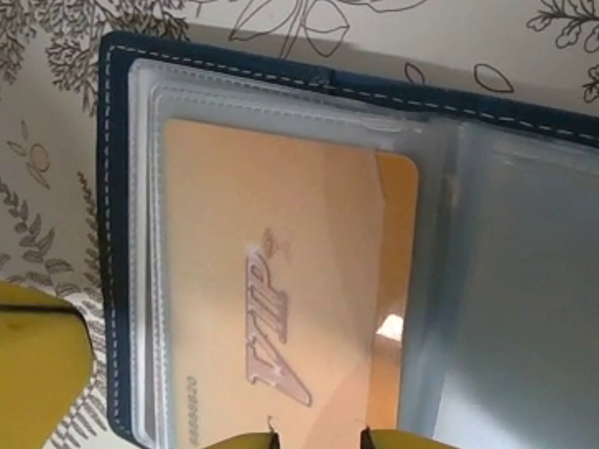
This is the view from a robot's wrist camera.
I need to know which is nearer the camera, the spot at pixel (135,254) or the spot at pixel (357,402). The spot at pixel (357,402)
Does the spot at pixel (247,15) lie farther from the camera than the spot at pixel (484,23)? Yes
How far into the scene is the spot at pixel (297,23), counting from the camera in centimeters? 11.6 cm
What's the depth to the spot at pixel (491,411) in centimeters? 10.3 cm
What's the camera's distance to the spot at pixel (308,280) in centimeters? 11.6 cm
